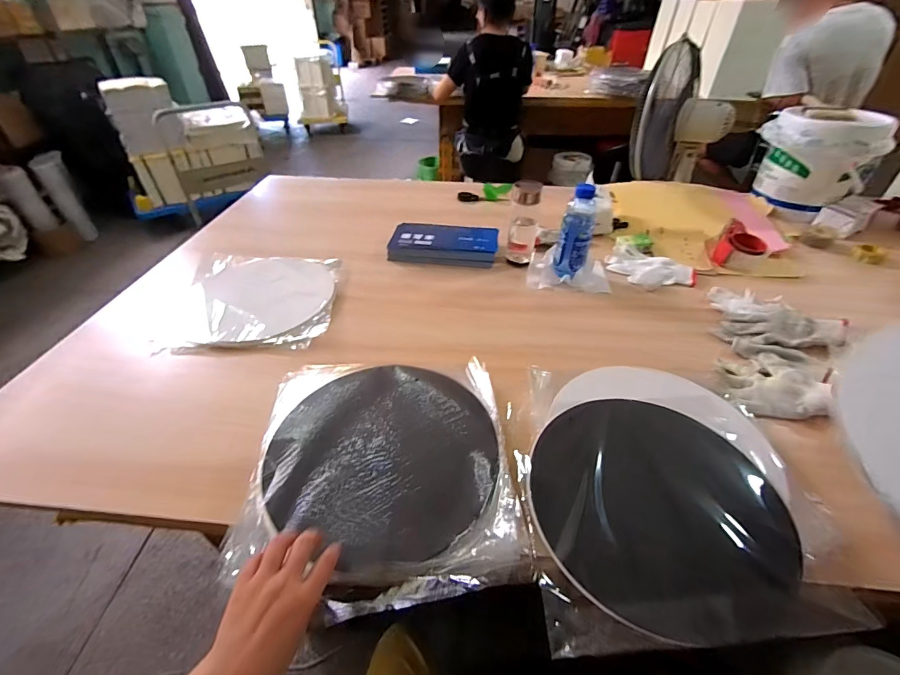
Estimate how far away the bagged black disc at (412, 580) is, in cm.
51.8
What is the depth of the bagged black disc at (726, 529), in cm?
53.5
